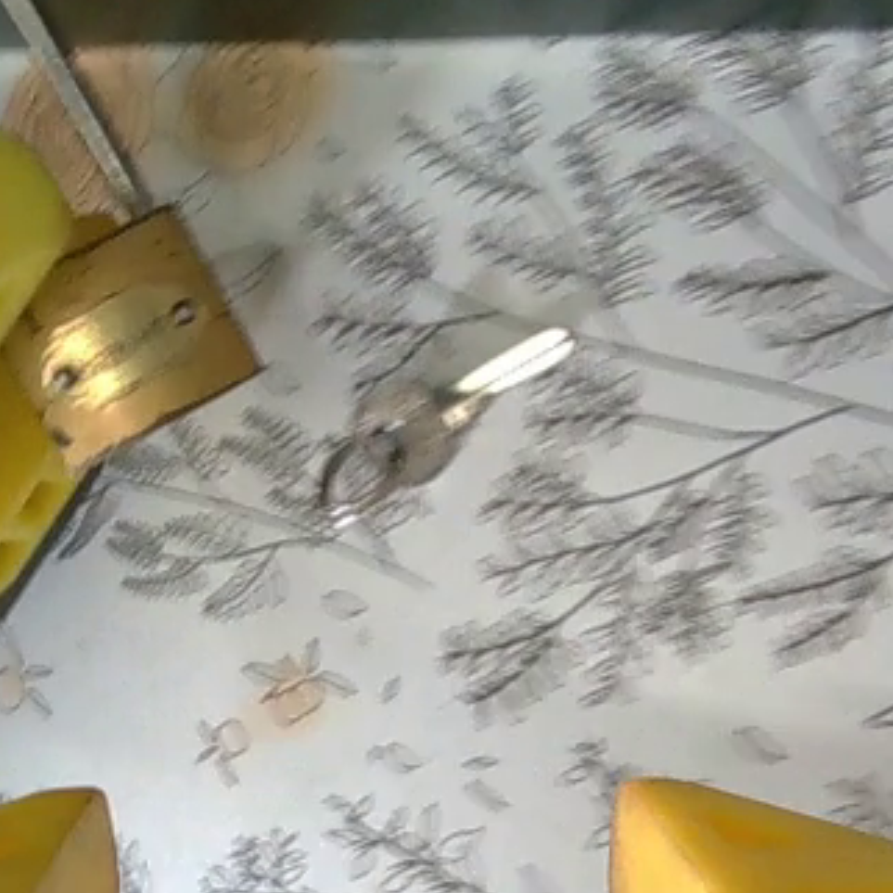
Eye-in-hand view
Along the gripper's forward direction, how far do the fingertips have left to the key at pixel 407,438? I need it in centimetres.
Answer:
Roughly 7.5 centimetres
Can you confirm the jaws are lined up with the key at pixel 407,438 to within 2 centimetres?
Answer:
Yes
